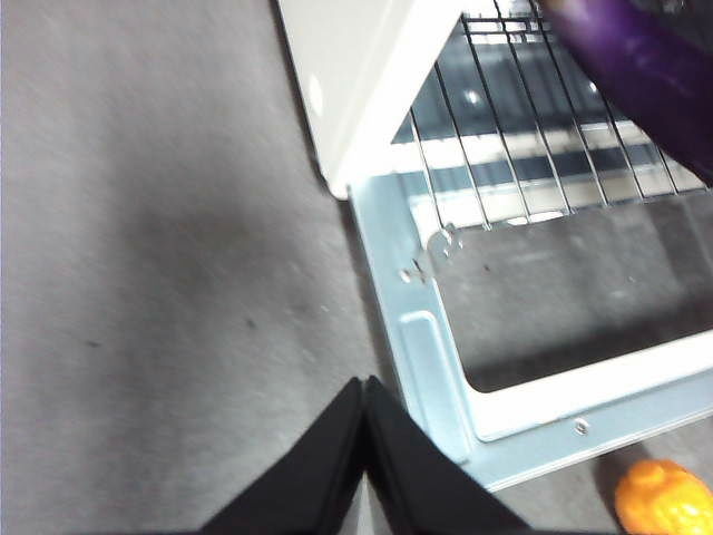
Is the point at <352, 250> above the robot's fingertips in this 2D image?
Yes.

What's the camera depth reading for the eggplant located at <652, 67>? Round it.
10 in.

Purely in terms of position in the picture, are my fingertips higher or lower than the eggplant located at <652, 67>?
Lower.

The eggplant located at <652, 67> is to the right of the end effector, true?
Yes.

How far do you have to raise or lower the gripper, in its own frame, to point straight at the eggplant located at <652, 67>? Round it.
Up 3 in.

